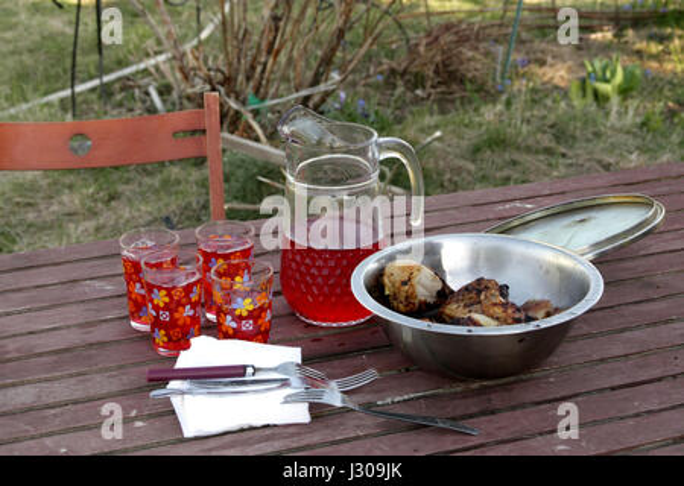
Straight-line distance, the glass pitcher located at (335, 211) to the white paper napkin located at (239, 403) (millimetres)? ~217 mm
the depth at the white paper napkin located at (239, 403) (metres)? ~1.130 m
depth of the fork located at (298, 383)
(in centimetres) ~115.4 cm
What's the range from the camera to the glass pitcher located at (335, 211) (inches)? ~48.6 in
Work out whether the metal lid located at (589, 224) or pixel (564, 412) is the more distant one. the metal lid located at (589, 224)
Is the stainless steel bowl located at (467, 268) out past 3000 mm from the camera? no
